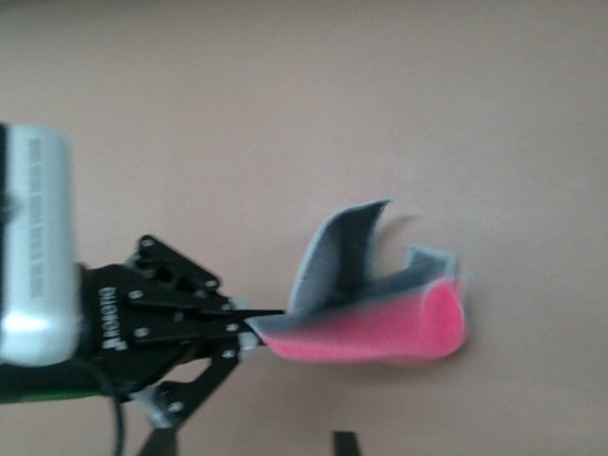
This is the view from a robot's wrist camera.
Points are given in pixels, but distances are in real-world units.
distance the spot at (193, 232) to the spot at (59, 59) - 33.4 centimetres.
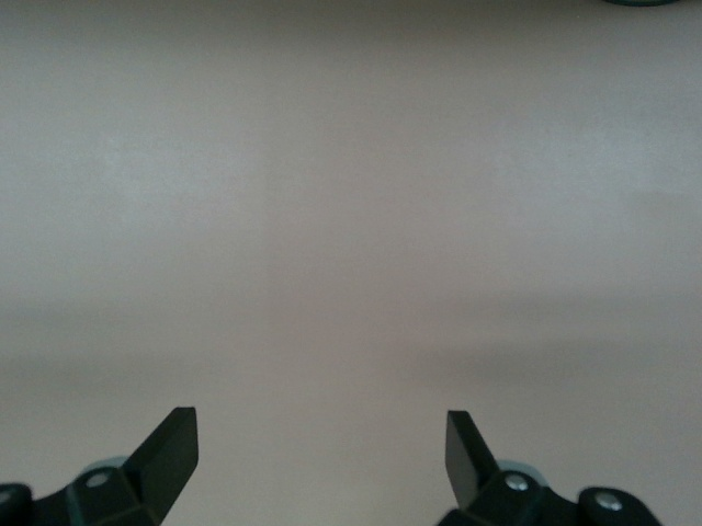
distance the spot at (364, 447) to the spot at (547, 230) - 37.3 centimetres.
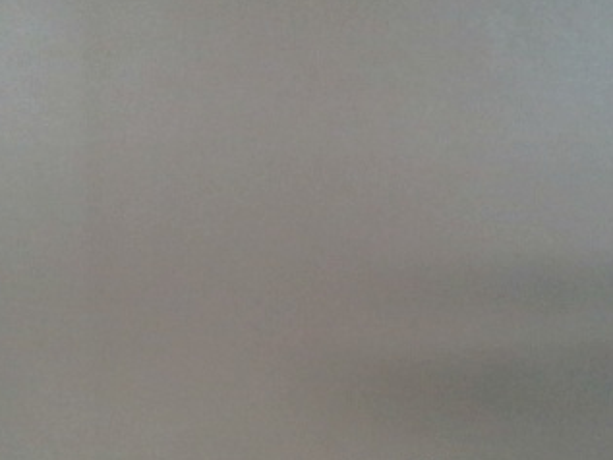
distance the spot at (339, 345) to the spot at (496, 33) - 25.2 centimetres.
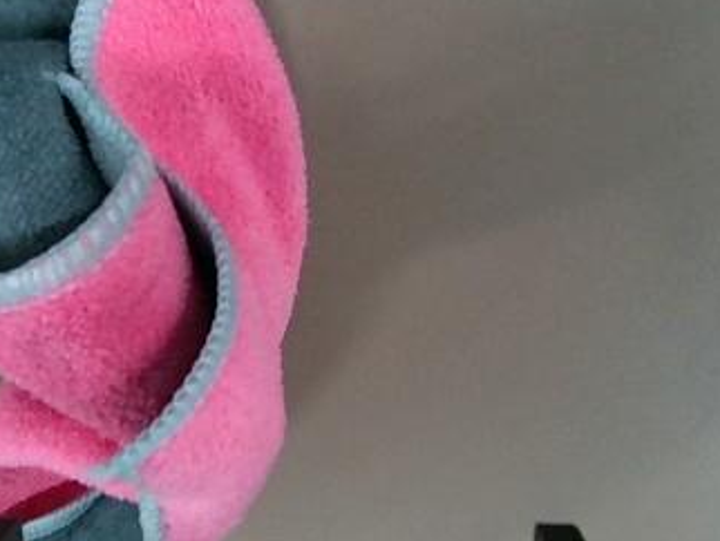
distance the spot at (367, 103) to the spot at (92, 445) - 10.7 centimetres.
